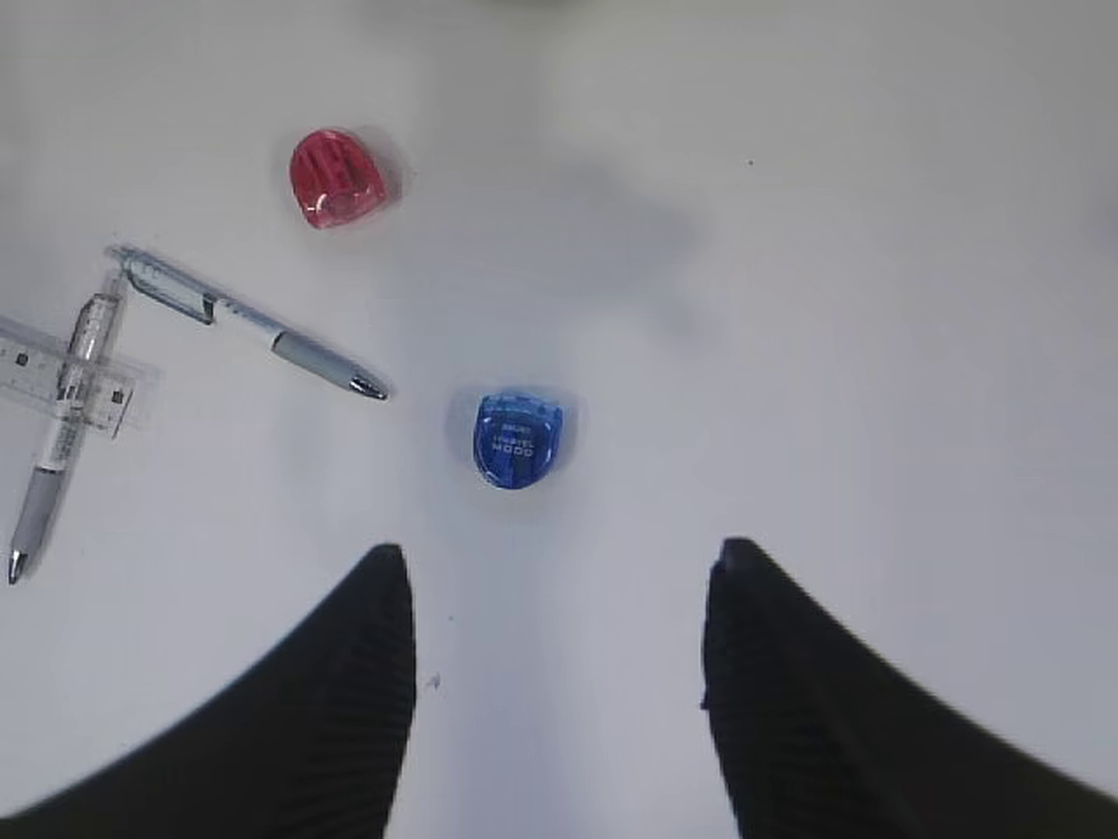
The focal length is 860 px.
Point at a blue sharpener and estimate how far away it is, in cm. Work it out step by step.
Location: (519, 439)
Opposite edges: (508, 490), (526, 392)
Size in the image = sqrt((526 - 508)^2 + (490 - 392)^2) = 100 px
Real size: about 4.5 cm
Distance = focal length * real size / size in the image = 860 * 4.5 / 100 = 38.7 cm
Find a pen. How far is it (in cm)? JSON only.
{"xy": [247, 322], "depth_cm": 39.5}
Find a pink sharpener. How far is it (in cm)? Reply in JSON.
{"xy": [334, 175], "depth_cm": 38.7}
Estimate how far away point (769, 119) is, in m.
0.39
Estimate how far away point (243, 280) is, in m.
0.41
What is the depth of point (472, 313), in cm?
39.4
